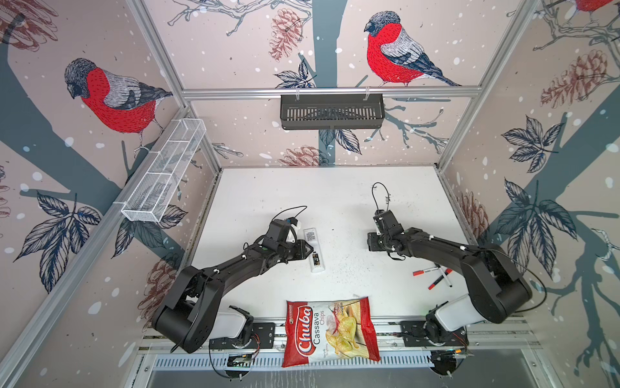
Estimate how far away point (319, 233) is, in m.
0.989
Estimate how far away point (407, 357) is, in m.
0.710
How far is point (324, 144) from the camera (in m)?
1.205
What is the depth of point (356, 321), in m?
0.744
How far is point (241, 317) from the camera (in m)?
0.632
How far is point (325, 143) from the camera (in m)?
1.202
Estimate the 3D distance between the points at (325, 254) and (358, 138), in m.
0.598
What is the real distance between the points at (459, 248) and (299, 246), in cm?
46.5
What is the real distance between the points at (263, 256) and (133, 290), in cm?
46.4
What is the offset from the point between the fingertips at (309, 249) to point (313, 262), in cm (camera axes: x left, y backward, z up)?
-1.2, -0.3, -4.7
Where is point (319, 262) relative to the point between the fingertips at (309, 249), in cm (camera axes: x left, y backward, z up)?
-3.7, -0.4, -5.0
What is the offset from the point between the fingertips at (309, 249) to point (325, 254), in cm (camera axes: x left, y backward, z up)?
-5.9, -4.3, -3.2
